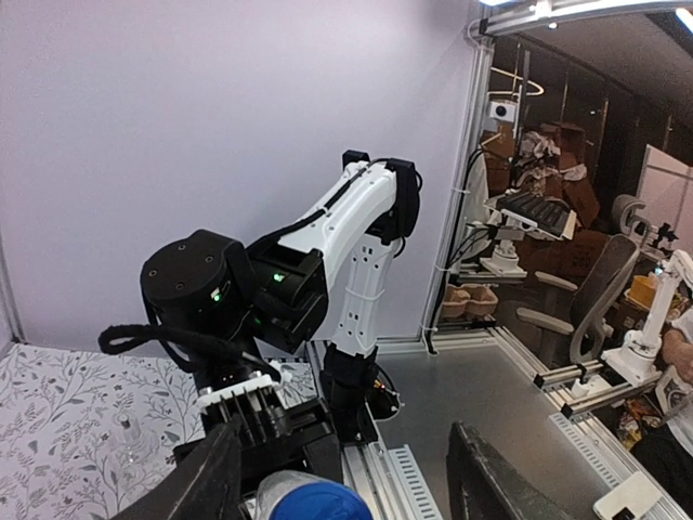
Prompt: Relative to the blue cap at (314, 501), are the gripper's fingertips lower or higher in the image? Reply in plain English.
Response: In the image, the gripper's fingertips appear higher than the blue cap at (314, 501).

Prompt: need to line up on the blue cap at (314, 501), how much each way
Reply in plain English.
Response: 0.8 cm to the left and 1.1 cm down, then it's aligned.

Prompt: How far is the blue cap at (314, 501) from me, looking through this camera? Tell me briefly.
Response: Around 8.6 cm.

